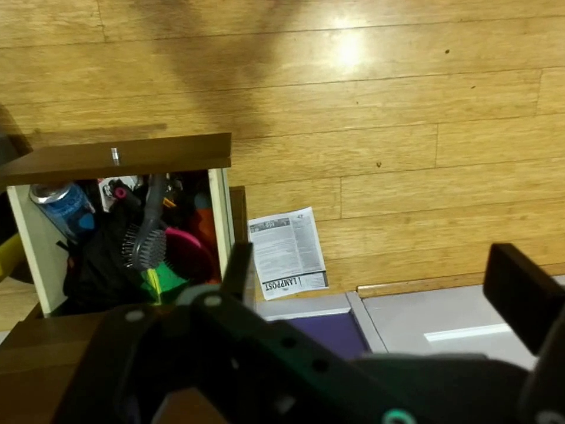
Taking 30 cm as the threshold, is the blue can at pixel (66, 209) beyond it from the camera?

Yes

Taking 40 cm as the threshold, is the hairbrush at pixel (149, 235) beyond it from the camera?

Yes

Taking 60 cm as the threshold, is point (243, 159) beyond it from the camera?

Yes

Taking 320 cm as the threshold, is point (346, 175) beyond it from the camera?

No

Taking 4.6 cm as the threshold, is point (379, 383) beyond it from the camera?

Yes

